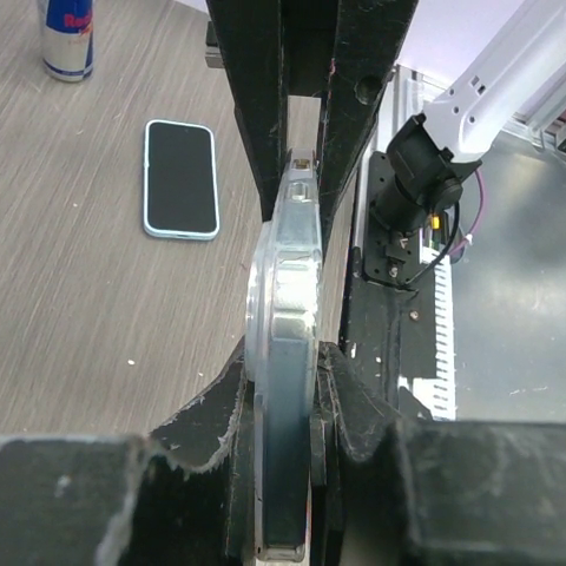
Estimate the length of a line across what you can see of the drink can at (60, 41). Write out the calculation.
True span ~ 5.2 cm
Edge pixels: (41, 41), (93, 41)
Span in the image = 93 - 41 = 52 px
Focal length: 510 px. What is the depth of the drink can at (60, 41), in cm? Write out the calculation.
Distance from the camera = focal length * true span / span in the image = 510 * 5.2 / 52 = 51.0 cm
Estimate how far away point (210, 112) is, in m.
0.626
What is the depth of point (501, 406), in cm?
55.8
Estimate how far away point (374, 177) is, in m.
0.642
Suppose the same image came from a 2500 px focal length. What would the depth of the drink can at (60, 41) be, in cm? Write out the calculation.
Distance from the camera = focal length * true span / span in the image = 2500 * 5.2 / 52 = 250.0 cm
